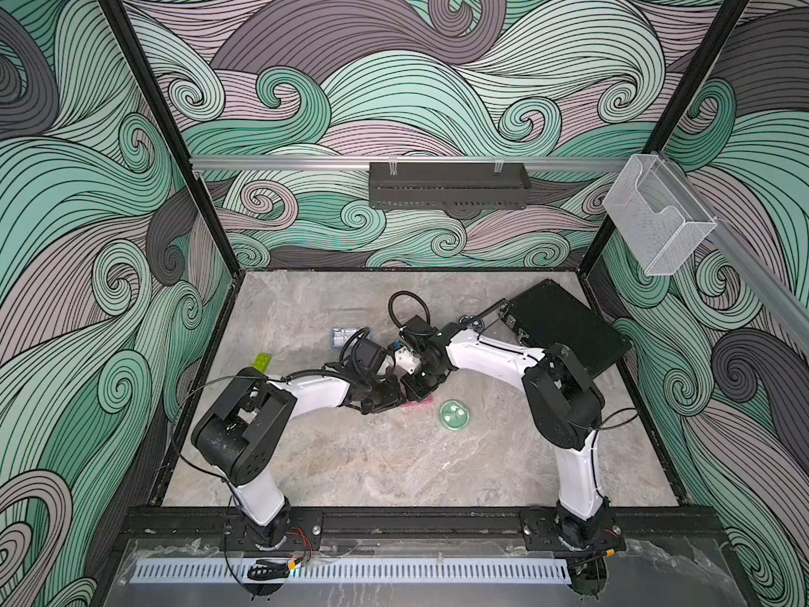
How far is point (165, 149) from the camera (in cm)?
90.9
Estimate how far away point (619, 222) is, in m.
0.99
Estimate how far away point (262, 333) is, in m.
1.07
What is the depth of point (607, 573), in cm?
70.6
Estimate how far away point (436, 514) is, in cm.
78.2
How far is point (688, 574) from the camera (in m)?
0.70
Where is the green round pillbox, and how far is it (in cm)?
(454, 415), 89.9 cm
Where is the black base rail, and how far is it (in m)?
(135, 523), 0.767 m
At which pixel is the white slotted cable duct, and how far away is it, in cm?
(520, 570), 71.0 cm
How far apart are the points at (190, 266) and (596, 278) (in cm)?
125.6
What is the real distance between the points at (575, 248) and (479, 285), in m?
0.35
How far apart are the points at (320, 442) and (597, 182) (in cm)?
101.8
